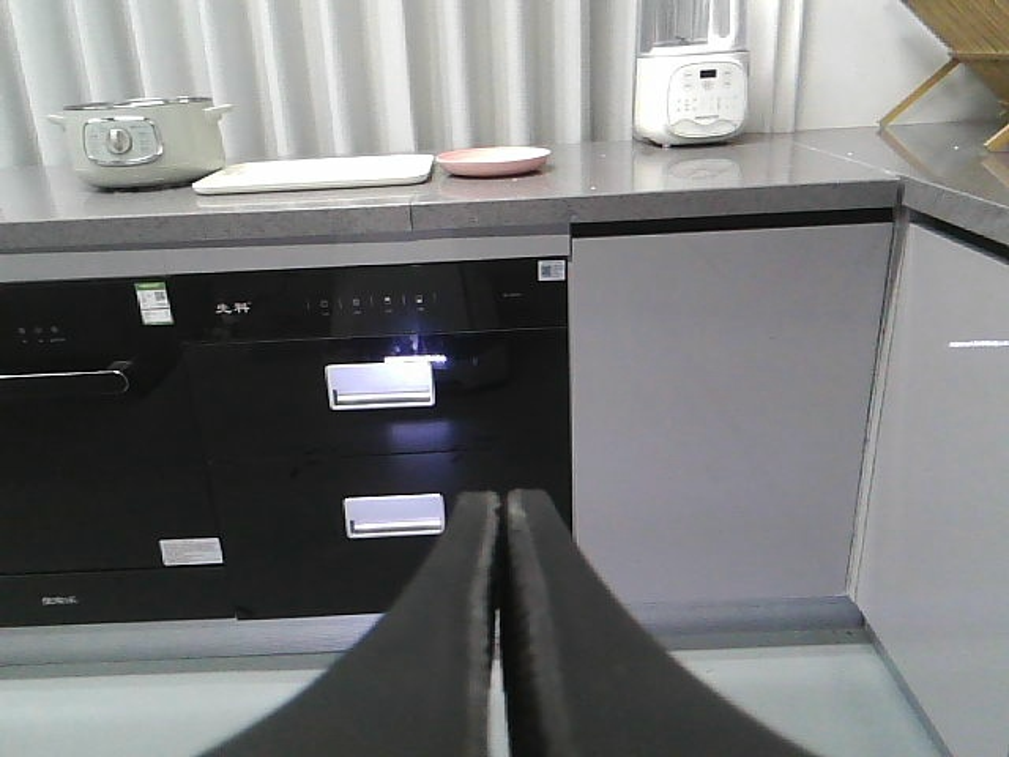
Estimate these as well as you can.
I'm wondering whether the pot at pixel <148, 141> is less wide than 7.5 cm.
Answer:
No.
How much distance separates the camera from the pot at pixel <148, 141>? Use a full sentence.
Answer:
From the lens, the pot at pixel <148, 141> is about 1.254 m away.
